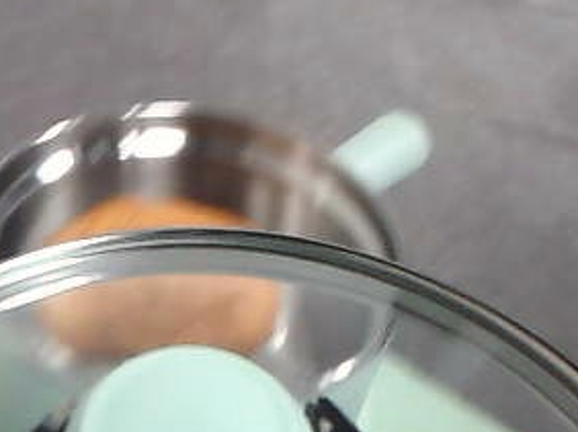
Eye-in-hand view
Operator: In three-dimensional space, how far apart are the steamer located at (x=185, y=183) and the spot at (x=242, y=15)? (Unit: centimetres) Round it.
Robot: ~40 cm.
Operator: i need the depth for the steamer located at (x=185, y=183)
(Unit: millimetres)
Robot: ~400 mm.
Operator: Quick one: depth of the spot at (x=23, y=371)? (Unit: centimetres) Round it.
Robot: ~18 cm.
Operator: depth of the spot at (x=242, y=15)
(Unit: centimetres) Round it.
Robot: ~77 cm.
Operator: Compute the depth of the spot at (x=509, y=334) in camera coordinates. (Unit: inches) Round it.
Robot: ~7 in.
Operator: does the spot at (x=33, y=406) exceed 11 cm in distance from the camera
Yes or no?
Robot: Yes.
